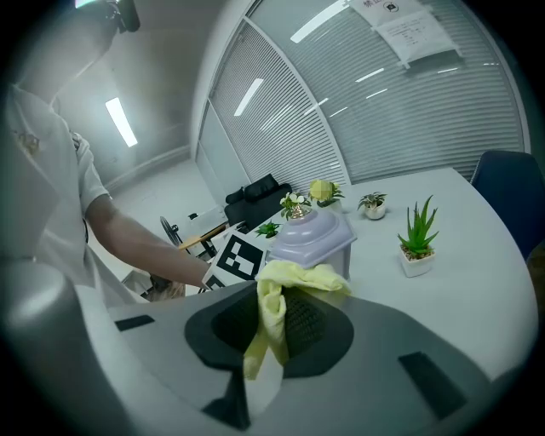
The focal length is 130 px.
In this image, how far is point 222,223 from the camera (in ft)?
5.656

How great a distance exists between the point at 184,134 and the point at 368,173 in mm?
3647

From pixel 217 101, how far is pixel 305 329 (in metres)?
2.030

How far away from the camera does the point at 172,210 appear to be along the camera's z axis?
2.920m

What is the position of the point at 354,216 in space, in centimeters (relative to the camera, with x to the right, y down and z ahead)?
(29.3, 0.1, 40.0)

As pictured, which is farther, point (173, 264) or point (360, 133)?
point (360, 133)

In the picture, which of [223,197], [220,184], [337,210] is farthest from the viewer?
[223,197]

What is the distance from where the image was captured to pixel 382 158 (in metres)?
0.533

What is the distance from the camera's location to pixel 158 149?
2.341 m

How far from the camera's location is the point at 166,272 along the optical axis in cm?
16.9

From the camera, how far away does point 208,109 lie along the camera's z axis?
1458 mm

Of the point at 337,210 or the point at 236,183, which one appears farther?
the point at 236,183

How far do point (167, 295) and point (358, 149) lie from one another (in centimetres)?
375.1

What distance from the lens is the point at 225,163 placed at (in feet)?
6.108

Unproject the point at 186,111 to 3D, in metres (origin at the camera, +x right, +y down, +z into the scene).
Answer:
(-1.714, -2.175, 1.928)

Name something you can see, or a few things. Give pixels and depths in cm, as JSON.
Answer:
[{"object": "cloth", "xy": [276, 298], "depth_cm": 9.3}, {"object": "lamp", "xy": [312, 238], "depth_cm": 9.3}]

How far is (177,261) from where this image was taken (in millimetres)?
181

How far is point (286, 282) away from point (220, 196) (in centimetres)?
300.2
